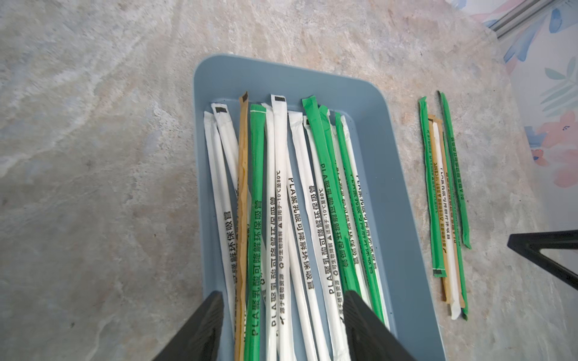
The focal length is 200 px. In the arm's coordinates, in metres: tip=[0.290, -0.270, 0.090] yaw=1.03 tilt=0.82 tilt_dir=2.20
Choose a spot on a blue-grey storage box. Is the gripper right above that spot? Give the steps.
Blue-grey storage box: pixel (390, 188)
Going straight down, the gripper lands at: (255, 278)
Offset right in the image ≈ 0.133 m
Offset up in the image ≈ 0.073 m
Image right, in the arm's axes = (cos(yaw), sin(yaw)) = (cos(1.03), sin(1.03)) = (0.515, 0.857)
Image up, in the arm's axes = (-sin(yaw), cos(yaw)) = (-0.857, 0.515)
Move = offset right · image right + offset up · image up = 0.133 · (0.515, 0.857) + 0.073 · (-0.857, 0.515) = (0.006, 0.152) m
New position = tip + move = (0.290, -0.270) + (0.006, 0.152) = (0.296, -0.118) m
Distance to move = √(0.006² + 0.152²) = 0.152 m
Lined up (within 0.02 m)? 0.152 ≥ 0.02, so no
